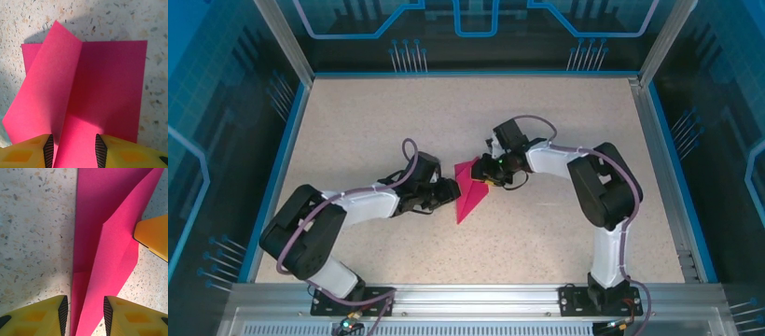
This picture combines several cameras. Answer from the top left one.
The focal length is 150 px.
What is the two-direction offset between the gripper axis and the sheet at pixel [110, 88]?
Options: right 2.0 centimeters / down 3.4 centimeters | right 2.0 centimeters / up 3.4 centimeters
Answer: right 2.0 centimeters / up 3.4 centimeters
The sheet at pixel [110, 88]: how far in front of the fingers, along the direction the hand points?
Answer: 0.6 centimeters.
